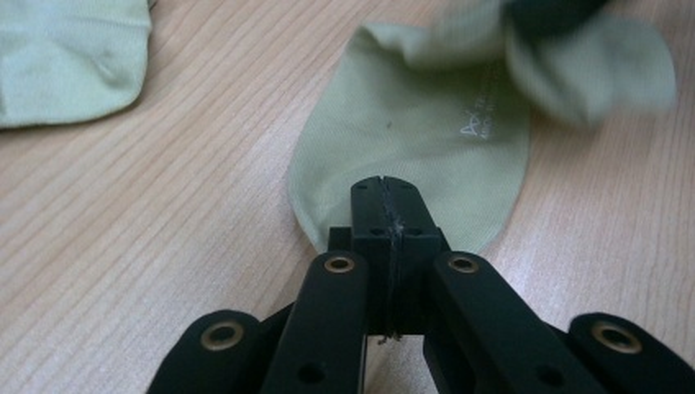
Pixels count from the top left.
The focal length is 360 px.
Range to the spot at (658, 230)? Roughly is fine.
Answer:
0.12 m.
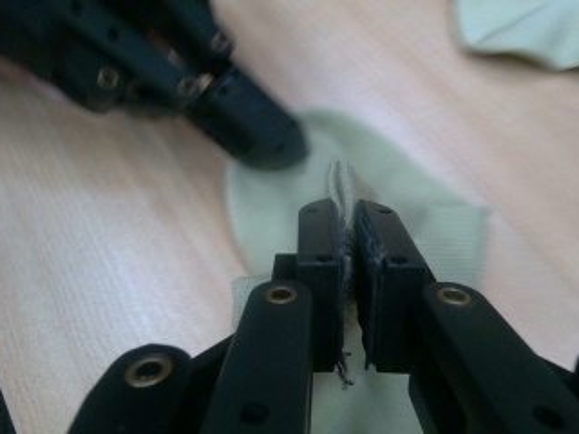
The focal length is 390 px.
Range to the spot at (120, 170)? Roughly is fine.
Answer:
0.17 m.
